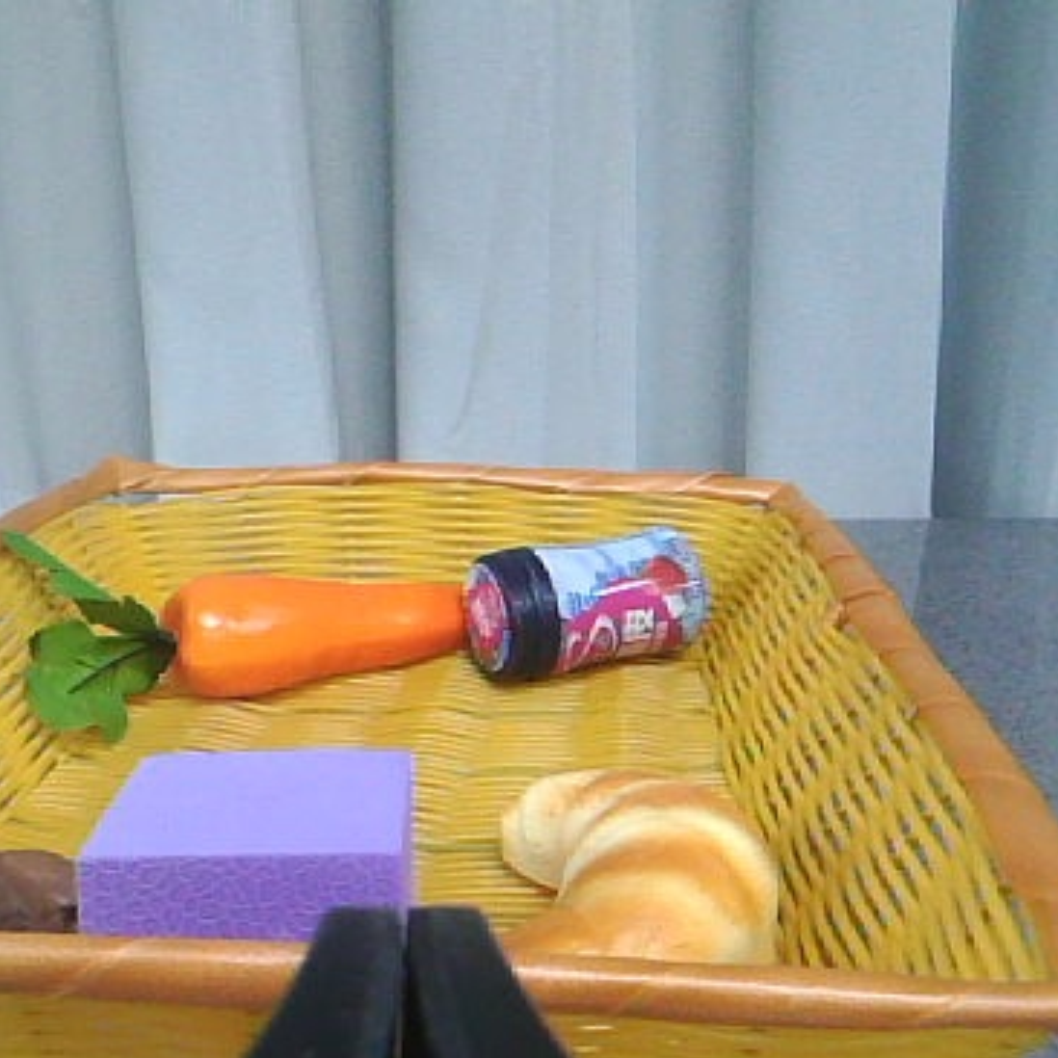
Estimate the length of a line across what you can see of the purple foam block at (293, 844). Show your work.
Real size ≈ 6.0 cm
Opposite edges: (85, 844), (409, 844)
Apparent size = 409 - 85 = 324 px
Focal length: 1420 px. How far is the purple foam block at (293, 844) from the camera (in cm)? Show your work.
Distance = focal length · real size / apparent size = 1420 · 6.0 / 324 = 26.3 cm
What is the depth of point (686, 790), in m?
0.332
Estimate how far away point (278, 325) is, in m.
0.705
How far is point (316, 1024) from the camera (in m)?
0.091
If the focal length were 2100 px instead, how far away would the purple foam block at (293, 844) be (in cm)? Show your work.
Distance = focal length · real size / apparent size = 2100 · 6.0 / 324 = 38.9 cm
